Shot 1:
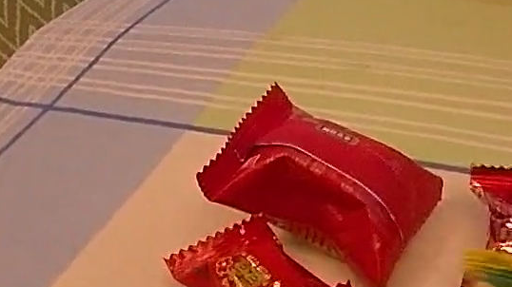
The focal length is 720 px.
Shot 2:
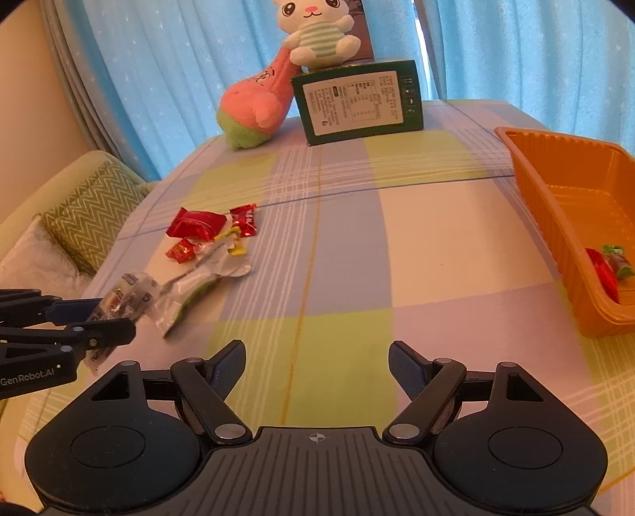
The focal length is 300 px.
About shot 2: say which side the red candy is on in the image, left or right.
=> left
